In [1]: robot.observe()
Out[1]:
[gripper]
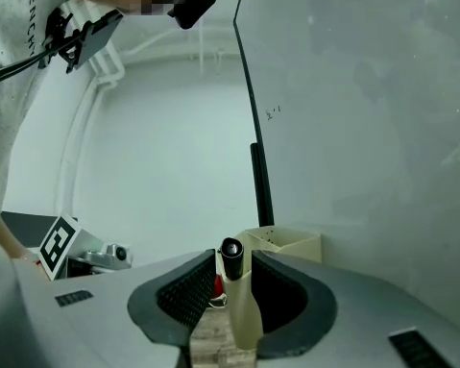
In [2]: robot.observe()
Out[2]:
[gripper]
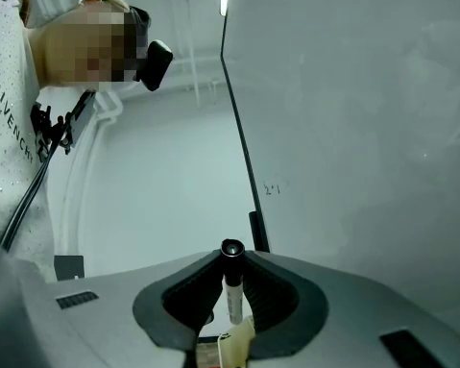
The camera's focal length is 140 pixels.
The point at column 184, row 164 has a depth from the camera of 1.723m.
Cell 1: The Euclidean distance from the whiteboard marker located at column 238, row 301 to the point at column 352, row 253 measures 0.108m.
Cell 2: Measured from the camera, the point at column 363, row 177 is 0.072m away.
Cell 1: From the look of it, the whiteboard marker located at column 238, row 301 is 0.109m from the camera.
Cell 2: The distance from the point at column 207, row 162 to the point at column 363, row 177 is 1.735m.
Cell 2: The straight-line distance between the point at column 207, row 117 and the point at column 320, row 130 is 2.140m.
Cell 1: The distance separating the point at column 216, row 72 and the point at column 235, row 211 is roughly 2.096m.
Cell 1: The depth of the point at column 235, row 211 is 1.583m.
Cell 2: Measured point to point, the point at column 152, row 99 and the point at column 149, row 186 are 1.595m apart.
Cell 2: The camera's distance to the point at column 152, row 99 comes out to 2.082m.
